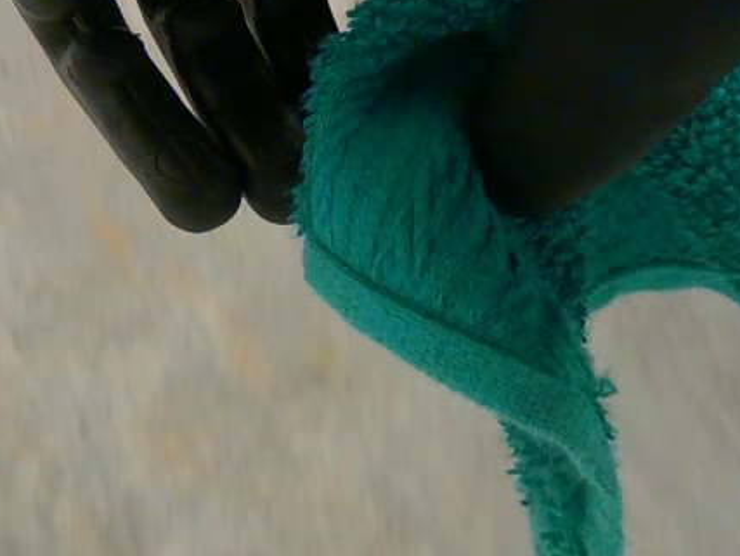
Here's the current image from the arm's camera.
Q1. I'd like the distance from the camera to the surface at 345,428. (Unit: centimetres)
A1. 57.8 cm

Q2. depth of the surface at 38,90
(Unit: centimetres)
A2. 59.6 cm

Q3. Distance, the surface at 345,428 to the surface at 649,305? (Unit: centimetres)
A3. 28.1 cm

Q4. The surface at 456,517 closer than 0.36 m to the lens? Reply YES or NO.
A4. NO

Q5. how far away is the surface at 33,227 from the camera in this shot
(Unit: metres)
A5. 0.586 m

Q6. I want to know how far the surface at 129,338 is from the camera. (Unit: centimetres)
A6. 58.0 cm

